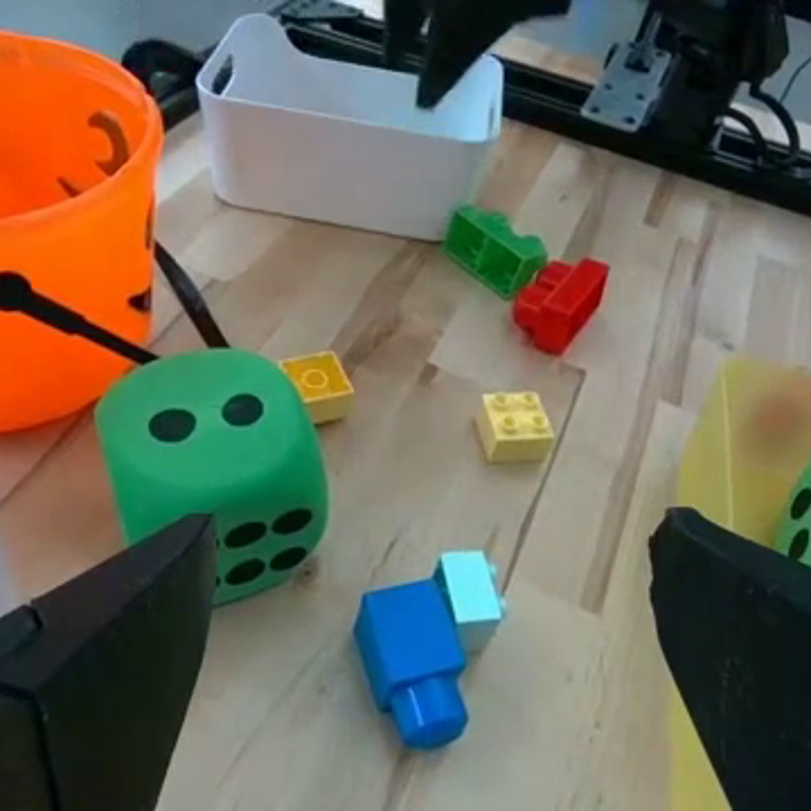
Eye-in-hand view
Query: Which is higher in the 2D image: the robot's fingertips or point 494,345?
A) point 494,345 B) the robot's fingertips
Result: A
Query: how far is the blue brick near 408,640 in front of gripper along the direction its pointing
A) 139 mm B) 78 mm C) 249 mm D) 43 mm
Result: A
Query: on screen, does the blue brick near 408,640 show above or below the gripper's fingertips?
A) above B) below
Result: B
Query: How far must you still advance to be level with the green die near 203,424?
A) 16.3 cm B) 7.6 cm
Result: A
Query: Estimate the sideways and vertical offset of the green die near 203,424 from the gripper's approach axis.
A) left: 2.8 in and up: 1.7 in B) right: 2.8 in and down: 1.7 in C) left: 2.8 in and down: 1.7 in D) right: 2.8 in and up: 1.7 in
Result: C
